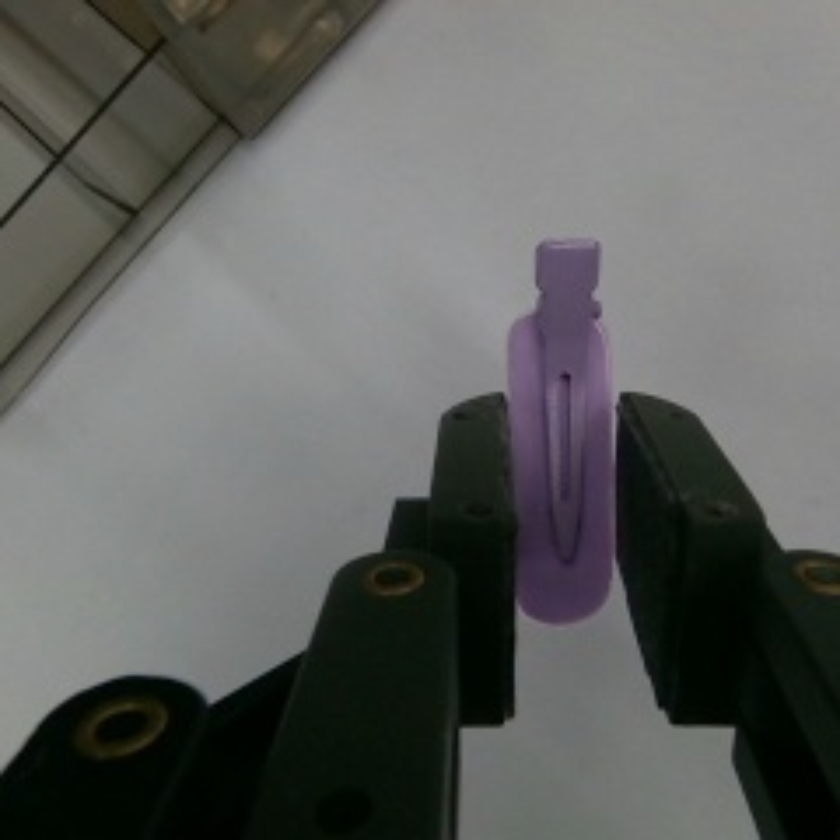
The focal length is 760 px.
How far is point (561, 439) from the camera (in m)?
0.093
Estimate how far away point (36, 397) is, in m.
0.161
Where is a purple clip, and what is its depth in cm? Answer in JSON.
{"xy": [558, 341], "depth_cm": 9.2}
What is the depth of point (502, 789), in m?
0.150
